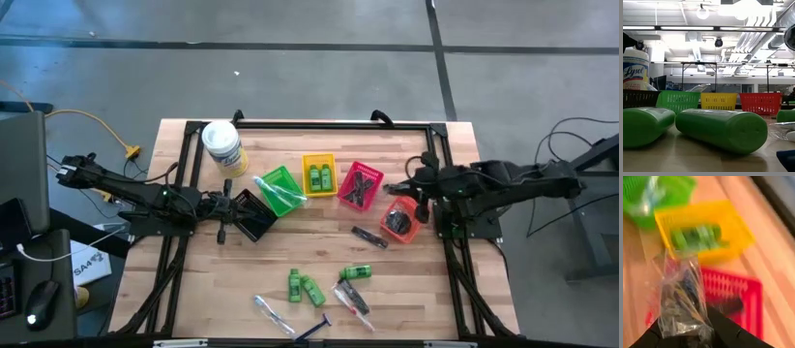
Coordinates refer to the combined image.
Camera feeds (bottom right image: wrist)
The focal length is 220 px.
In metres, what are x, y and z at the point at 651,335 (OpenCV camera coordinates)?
(-0.018, 0.023, 0.066)

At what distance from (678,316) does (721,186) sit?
538 millimetres

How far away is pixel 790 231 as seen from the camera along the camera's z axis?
0.516 metres

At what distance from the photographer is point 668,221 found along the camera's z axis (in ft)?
1.306

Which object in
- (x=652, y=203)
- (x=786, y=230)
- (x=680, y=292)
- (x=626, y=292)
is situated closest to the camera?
(x=680, y=292)

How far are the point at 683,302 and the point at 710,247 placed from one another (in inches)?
12.22

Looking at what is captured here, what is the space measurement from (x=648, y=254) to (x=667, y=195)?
156 millimetres

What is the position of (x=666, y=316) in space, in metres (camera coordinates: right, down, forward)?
(-0.016, 0.021, 0.079)

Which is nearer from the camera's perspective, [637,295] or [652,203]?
[637,295]

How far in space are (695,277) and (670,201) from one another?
1.277ft

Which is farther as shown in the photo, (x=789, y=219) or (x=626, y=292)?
(x=789, y=219)

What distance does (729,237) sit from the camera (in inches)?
16.97

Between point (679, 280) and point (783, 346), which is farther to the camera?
point (783, 346)

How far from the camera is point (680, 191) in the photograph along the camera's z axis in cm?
46.8

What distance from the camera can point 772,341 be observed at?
356mm

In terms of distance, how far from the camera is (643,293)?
350 millimetres

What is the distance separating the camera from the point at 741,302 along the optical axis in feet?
1.118

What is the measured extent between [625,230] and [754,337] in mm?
404

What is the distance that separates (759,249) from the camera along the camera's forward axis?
46.6 centimetres

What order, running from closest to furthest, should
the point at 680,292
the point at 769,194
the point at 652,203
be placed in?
the point at 680,292 → the point at 652,203 → the point at 769,194

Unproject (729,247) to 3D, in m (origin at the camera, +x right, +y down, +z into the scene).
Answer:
(0.032, -0.024, 0.385)

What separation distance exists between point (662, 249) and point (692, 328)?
0.351 metres

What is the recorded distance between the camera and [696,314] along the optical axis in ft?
0.278
